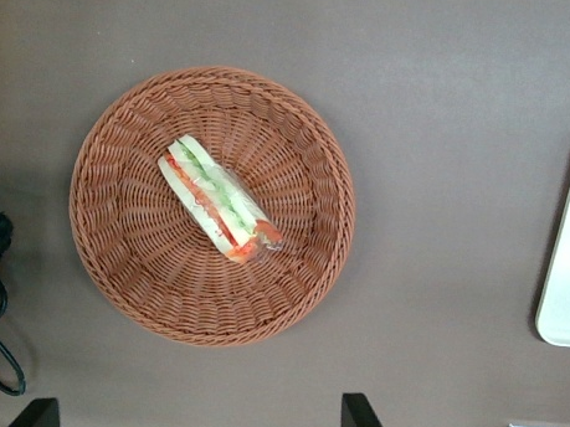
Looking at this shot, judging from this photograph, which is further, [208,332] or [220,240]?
[208,332]

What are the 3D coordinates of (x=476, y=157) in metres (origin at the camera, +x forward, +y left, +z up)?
(0.550, -0.215, 0.063)

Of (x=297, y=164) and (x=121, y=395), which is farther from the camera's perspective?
(x=121, y=395)

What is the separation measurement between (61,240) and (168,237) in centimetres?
12.8

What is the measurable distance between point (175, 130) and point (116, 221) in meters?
0.121

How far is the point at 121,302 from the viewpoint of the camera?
509mm

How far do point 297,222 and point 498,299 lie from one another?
26.5 centimetres

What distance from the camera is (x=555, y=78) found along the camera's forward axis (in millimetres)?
537

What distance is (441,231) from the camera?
0.565 meters

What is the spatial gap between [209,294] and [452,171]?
0.312 metres

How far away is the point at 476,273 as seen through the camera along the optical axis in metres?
0.577

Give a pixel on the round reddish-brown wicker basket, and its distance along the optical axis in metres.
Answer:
[121, 240], 0.535 metres

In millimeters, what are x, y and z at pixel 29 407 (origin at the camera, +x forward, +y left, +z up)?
(129, 71, -54)

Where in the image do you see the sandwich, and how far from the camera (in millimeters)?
(220, 199), 441 millimeters

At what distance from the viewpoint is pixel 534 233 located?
0.570m

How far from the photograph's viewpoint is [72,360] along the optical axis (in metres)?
0.578

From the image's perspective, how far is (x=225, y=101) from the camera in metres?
0.500

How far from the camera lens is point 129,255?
540 millimetres
